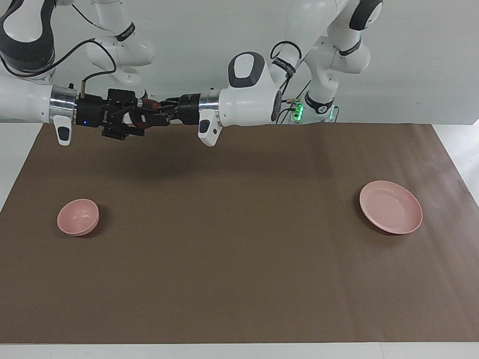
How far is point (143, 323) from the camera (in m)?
0.804
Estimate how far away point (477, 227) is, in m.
0.988
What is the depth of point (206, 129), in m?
0.685
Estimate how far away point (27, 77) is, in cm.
64.8
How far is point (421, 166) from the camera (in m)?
1.133
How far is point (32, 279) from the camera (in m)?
0.863
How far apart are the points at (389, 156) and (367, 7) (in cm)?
57.0
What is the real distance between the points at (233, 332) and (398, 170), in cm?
81.3
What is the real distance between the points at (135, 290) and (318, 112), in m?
1.012
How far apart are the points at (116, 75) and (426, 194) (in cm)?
120.6
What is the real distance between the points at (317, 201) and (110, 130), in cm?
68.9
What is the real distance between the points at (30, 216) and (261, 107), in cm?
82.1
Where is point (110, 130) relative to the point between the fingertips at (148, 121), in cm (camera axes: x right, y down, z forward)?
-9.8, 2.2, 0.1
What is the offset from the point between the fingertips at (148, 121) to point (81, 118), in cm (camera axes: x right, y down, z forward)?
-13.0, 0.9, -9.0
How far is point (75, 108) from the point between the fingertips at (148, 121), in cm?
17.0
